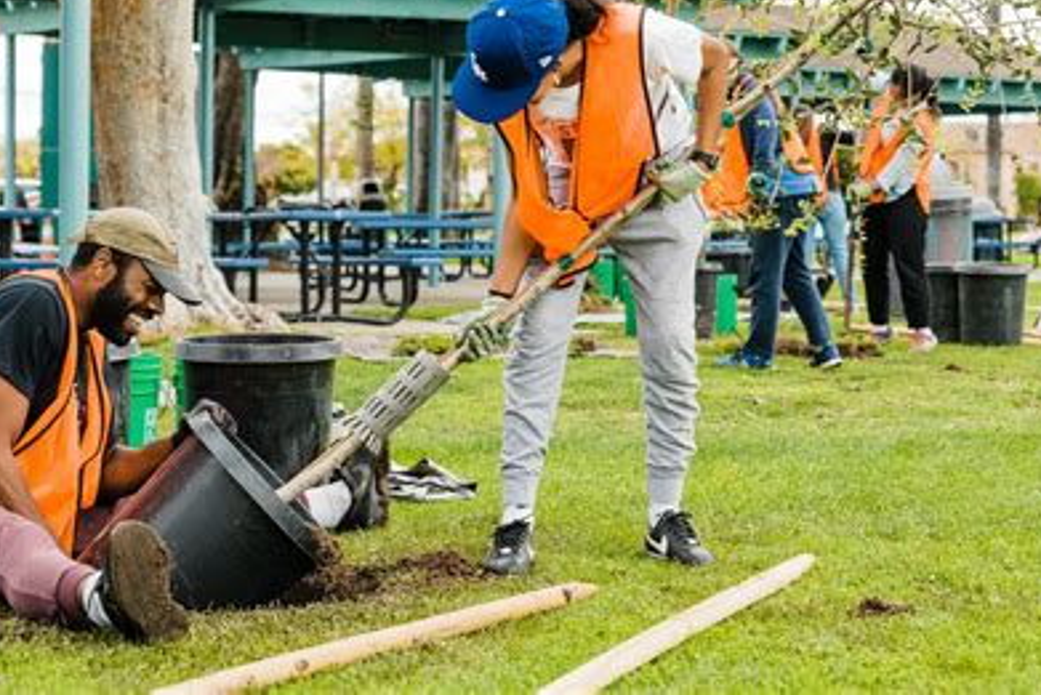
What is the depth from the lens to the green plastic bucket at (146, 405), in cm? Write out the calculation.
Edges: (146, 352), (141, 446)
Real span across the line of sight ≈ 34.8 cm
Span in the image = sqrt((146 - 141)^2 + (446 - 352)^2) = 94 px
Focal length ≈ 2070 px
Depth = focal length * real span / span in the image = 2070 * 34.8 / 94 = 766.3 cm
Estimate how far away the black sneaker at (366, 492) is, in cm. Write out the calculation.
Edges: (363, 448), (365, 530)
Real span across the line of sight ≈ 26.4 cm
Span in the image = sqrt((365 - 363)^2 + (530 - 448)^2) = 82 px
Depth = focal length * real span / span in the image = 2070 * 26.4 / 82 = 666.4 cm
